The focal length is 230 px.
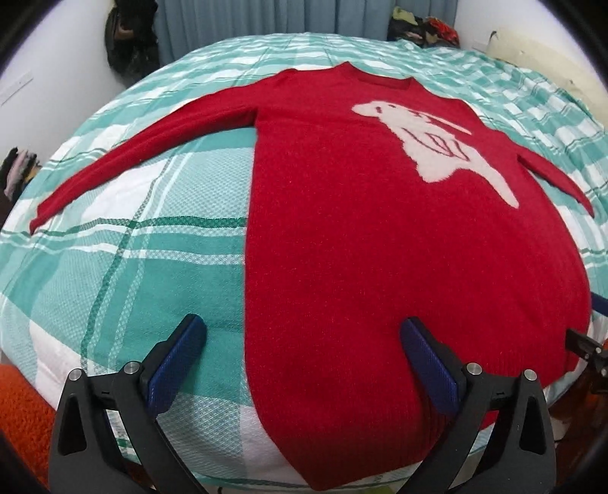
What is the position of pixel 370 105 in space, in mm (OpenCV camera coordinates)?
(83, -177, 237)

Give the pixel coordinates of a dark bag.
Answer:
(129, 41)

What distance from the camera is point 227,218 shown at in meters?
0.127

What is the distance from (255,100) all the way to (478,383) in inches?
11.82

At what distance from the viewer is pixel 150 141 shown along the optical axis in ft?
0.600

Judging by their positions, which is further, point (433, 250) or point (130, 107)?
point (130, 107)

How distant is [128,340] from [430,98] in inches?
18.94

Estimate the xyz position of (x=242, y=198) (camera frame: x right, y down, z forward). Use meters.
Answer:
(-0.035, -0.032, 0.136)

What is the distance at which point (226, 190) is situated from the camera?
141 millimetres

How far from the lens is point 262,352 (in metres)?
0.088

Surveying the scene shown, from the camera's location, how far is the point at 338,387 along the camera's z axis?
8.2 centimetres

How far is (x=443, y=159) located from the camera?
161mm

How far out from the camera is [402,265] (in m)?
0.108

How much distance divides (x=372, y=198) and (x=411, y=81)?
372 mm

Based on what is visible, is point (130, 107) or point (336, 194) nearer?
point (336, 194)

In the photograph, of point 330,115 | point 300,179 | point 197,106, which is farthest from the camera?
point 197,106

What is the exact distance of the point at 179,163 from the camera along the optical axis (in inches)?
6.54

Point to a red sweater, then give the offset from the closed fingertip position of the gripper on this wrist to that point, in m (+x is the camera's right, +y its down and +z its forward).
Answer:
(380,247), offset (0.040, -0.037, -0.017)

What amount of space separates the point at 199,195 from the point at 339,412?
0.144 metres
